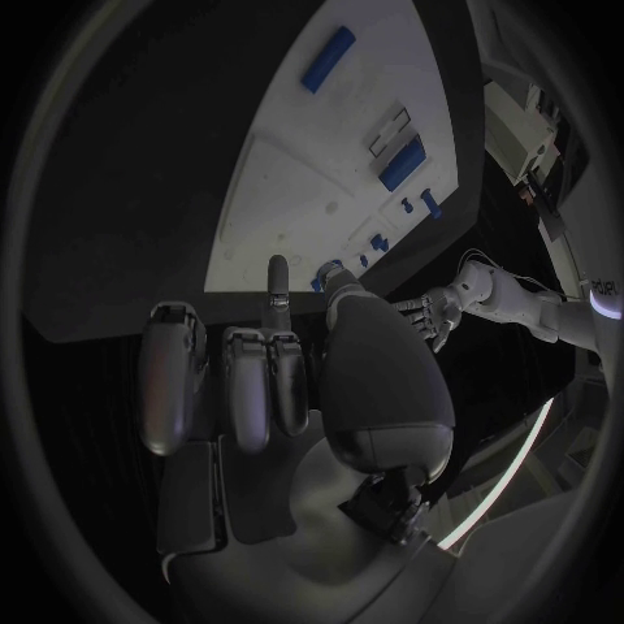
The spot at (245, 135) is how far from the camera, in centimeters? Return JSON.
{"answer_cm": 12.0}

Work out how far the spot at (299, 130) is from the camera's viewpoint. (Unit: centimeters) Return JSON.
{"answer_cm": 13.1}

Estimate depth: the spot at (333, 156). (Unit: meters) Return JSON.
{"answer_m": 0.165}

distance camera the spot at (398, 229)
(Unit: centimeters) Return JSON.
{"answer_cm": 32.9}

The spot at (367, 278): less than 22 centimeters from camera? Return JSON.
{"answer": false}

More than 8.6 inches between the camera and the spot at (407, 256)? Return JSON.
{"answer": true}

